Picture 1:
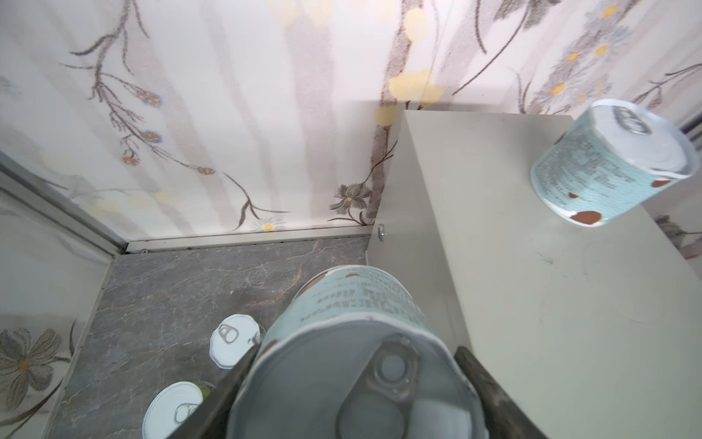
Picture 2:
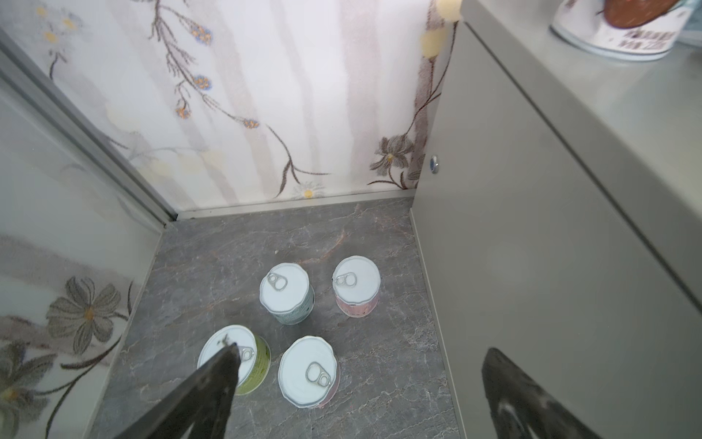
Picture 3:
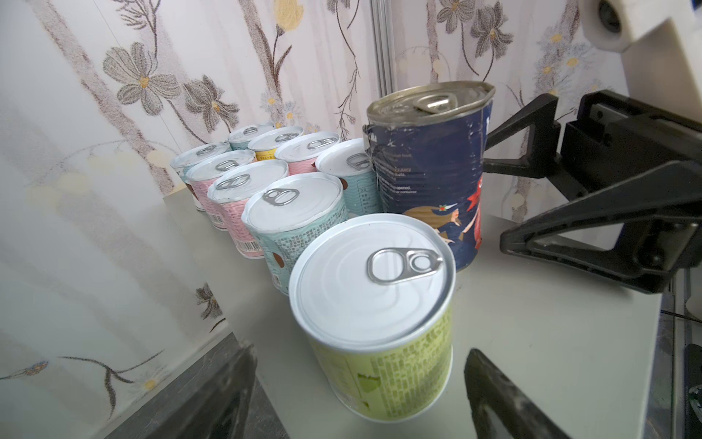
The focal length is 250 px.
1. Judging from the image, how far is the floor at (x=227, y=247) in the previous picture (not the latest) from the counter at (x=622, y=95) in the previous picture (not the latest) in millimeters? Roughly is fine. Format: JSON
{"result_mm": 545}
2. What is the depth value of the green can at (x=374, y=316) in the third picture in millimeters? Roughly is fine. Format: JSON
{"result_mm": 91}
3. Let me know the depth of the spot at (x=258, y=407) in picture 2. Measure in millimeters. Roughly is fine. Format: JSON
{"result_mm": 342}
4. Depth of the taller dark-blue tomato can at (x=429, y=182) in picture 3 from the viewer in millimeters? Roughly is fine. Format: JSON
{"result_mm": 135}
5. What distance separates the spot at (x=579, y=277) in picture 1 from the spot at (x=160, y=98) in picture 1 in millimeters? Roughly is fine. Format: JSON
{"result_mm": 479}
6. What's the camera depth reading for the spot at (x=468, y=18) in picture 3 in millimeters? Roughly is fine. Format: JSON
{"result_mm": 573}
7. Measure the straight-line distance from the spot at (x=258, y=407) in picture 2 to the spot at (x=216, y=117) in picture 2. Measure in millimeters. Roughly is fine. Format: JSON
{"result_mm": 421}
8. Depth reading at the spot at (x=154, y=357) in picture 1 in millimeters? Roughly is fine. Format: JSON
{"result_mm": 418}
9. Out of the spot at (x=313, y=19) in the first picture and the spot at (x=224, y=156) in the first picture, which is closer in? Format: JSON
{"result": "spot at (x=313, y=19) in the first picture"}
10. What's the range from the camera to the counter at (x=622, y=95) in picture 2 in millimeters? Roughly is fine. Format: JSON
{"result_mm": 135}
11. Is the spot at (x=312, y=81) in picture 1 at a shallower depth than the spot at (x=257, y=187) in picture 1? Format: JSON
{"result": true}
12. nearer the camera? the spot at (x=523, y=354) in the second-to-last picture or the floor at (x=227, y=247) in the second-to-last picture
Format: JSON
{"result": "spot at (x=523, y=354) in the second-to-last picture"}
